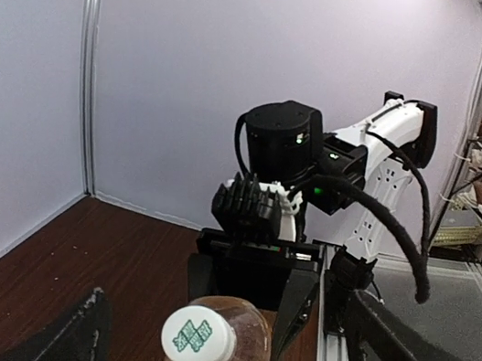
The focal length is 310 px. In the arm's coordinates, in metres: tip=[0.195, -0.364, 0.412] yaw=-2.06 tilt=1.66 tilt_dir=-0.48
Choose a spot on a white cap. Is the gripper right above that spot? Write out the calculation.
White cap: at (197, 334)
Where the gripper would land: (220, 352)
Offset right in the image: about -0.010 m
Offset up in the image: about 0.007 m
Image right, in the arm's axes = (cos(yaw), sin(yaw)) = (cos(-2.06), sin(-2.06)) = (-0.470, -0.883)
Image up, in the arm's axes = (-sin(yaw), cos(yaw)) = (0.883, -0.470)
Move = offset right * image right + offset up * image up = -0.010 * (-0.470, -0.883) + 0.007 * (0.883, -0.470) = (0.011, 0.006) m
Target = tip + move = (0.195, -0.364) + (0.011, 0.006) = (0.206, -0.358) m
Distance to move = sqrt(0.011^2 + 0.006^2) = 0.013 m
Lined up (within 0.02 m)? 0.013 < 0.02, so yes
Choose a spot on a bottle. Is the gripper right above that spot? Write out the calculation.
Bottle: at (218, 328)
Where the gripper would land: (220, 352)
Offset right in the image: about -0.002 m
Offset up in the image: about 0.009 m
Image right, in the arm's axes = (cos(yaw), sin(yaw)) = (cos(-2.06), sin(-2.06)) = (-0.470, -0.883)
Image up, in the arm's axes = (-sin(yaw), cos(yaw)) = (0.883, -0.470)
Move = offset right * image right + offset up * image up = -0.002 * (-0.470, -0.883) + 0.009 * (0.883, -0.470) = (0.009, -0.002) m
Target = tip + move = (0.195, -0.364) + (0.009, -0.002) = (0.204, -0.366) m
Distance to move = sqrt(0.009^2 + (-0.002)^2) = 0.009 m
Lined up (within 0.02 m)? 0.009 < 0.02, so yes
